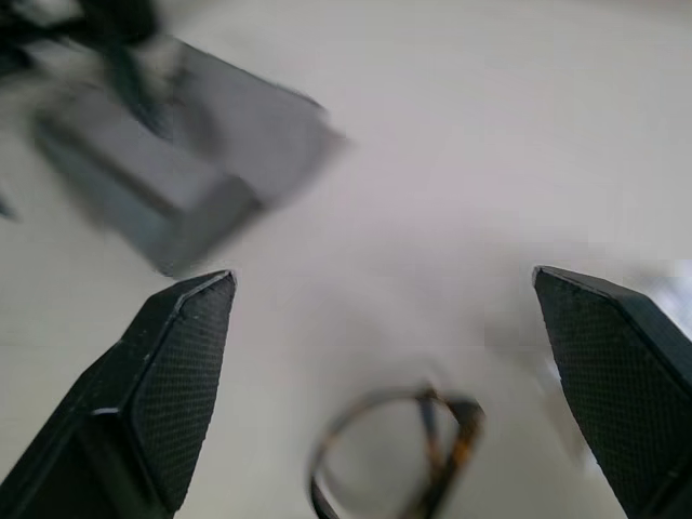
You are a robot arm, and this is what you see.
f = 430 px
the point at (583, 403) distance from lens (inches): 3.2
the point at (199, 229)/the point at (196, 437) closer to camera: point at (196, 437)
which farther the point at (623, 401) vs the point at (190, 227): point at (190, 227)
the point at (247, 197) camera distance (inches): 8.9
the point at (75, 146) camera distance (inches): 9.6
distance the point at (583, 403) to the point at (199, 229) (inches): 6.8
